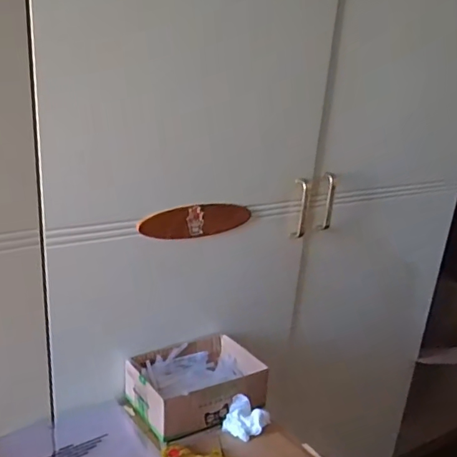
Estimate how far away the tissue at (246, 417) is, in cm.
70.2
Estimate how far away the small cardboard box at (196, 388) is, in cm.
74.8
